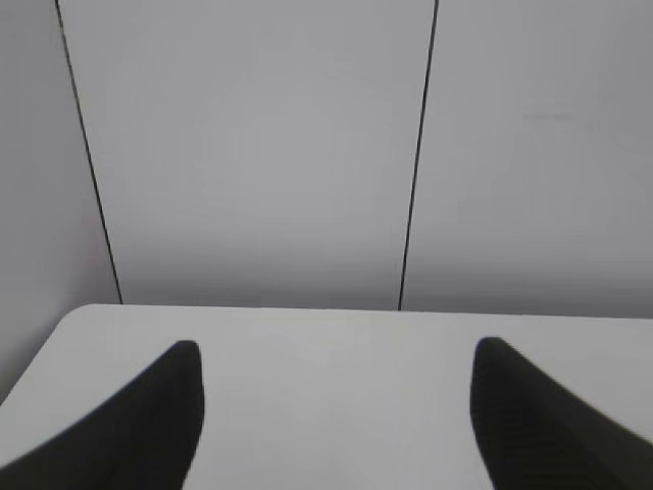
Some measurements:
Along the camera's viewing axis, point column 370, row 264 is 57.8 cm out.
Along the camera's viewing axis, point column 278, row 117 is 49.2 cm out.
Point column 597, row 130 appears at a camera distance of 50.0 cm.
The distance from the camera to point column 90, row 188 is 53.8 cm.
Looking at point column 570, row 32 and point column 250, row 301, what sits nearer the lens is point column 570, row 32.
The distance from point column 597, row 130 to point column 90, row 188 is 52.3 cm.
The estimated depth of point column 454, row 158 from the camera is 51.4 cm.
